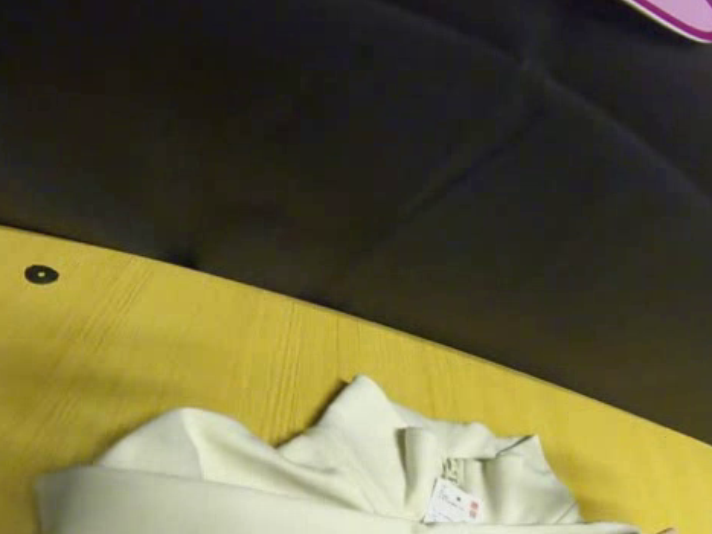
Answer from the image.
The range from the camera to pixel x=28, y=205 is 317 mm.
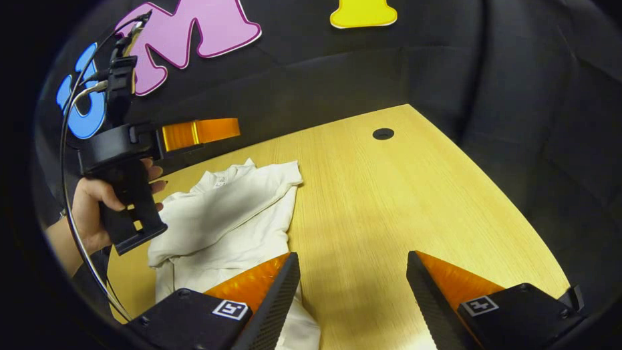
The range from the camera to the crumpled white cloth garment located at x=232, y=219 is 399 mm.
